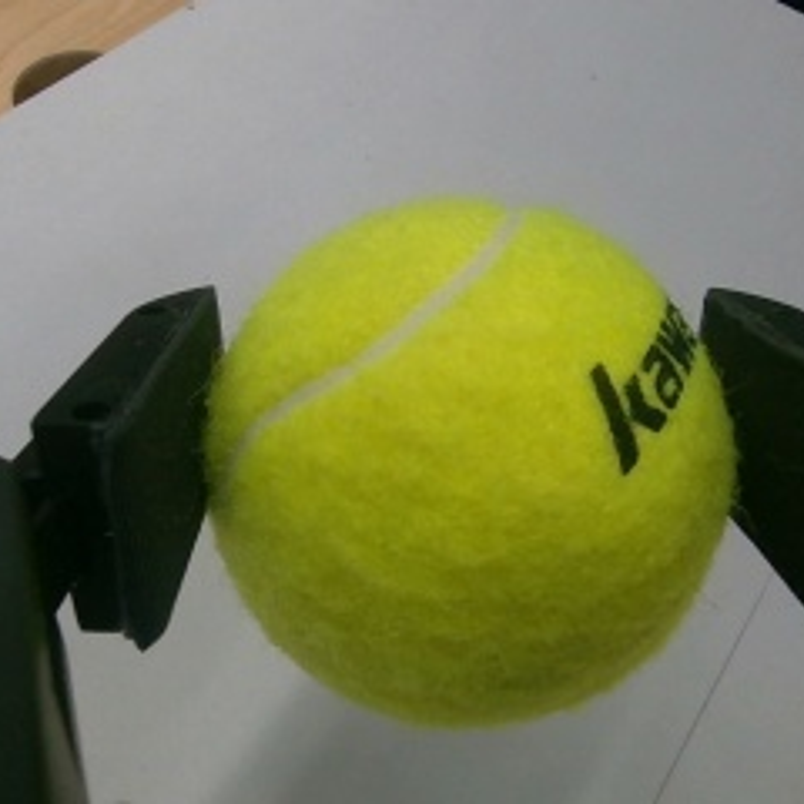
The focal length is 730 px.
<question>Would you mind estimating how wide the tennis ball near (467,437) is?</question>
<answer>6.6 cm</answer>
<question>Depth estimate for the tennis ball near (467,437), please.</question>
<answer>7.8 cm</answer>
